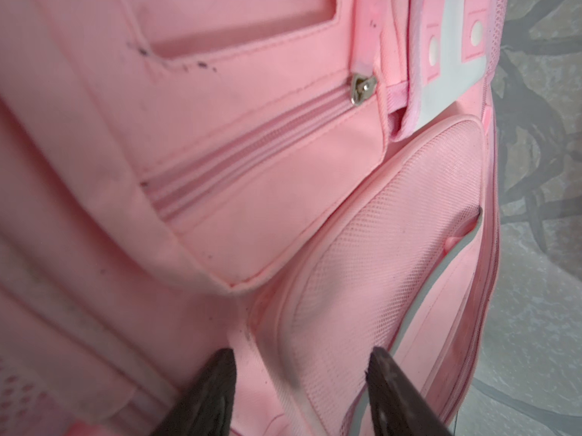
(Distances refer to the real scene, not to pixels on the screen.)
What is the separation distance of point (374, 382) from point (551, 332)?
0.542 metres

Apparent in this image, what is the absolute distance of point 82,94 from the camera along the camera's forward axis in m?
0.051

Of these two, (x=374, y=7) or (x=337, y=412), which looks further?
(x=337, y=412)

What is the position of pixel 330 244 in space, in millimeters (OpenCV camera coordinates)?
(16, 10, 102)

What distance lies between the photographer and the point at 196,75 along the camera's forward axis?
0.206 ft

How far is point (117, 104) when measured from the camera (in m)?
0.055

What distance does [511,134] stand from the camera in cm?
41.2

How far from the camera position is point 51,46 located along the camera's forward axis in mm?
47

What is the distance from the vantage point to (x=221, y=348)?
3.62 inches

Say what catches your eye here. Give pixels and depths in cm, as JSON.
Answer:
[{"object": "small front-pocket zipper", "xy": [362, 87], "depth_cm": 9.8}]

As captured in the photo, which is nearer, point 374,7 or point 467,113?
point 374,7

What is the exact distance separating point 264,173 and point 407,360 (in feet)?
0.526

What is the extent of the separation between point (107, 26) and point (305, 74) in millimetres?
52

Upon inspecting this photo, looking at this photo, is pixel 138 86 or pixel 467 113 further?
pixel 467 113

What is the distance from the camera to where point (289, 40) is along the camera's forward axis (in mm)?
76

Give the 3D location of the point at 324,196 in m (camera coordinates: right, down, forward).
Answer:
(0.013, -0.008, 0.100)

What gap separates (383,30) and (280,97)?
0.195 ft

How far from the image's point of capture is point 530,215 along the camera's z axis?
41.0 centimetres
